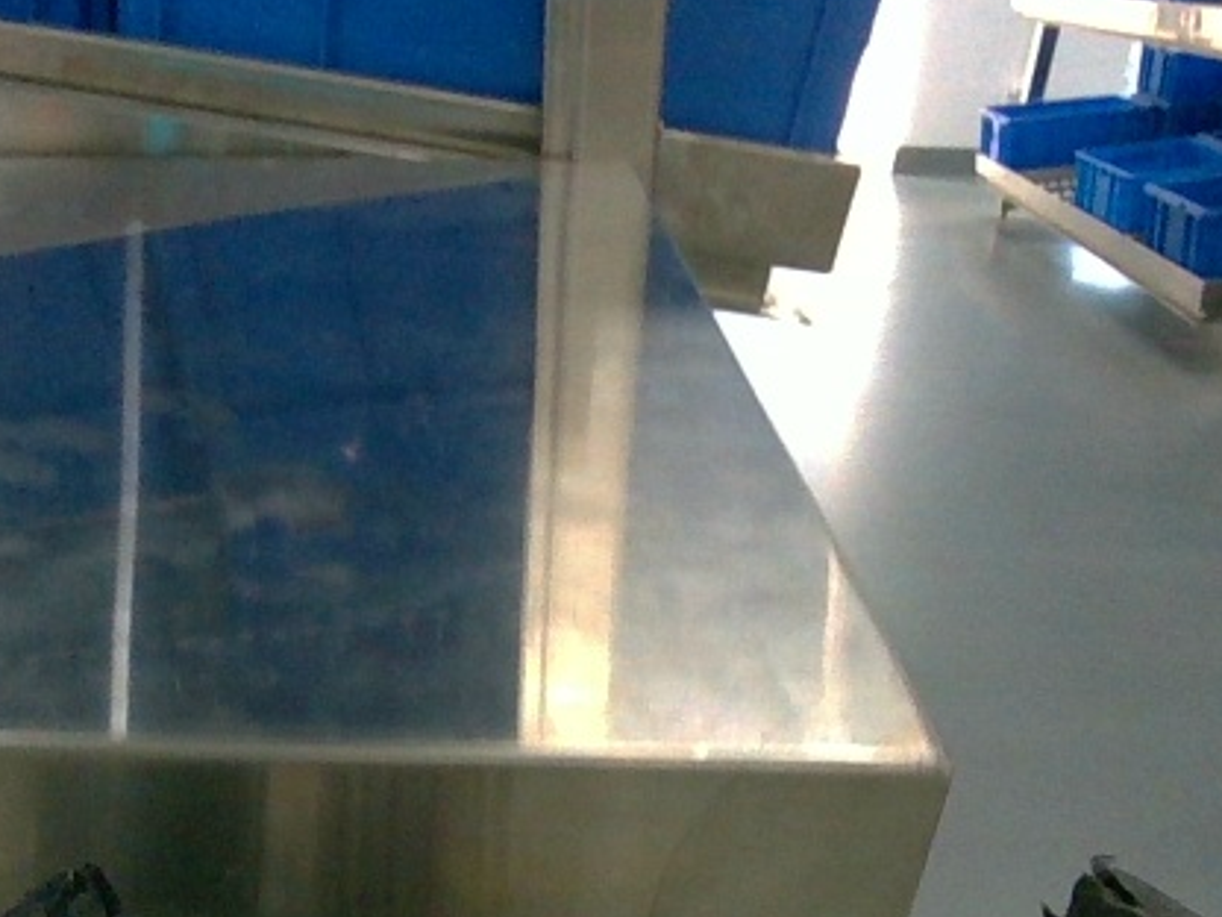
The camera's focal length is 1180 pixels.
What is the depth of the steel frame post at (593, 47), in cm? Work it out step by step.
Real size: about 6.6 cm
Opposite edges: (544, 46), (665, 50)
Apparent size = sqrt((665 - 544)^2 + (50 - 46)^2) = 121 px
Depth = focal length * real size / apparent size = 1180 * 6.6 / 121 = 64.4 cm
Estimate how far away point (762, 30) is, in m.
0.705
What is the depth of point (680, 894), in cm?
20.4
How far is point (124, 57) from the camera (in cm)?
69.4
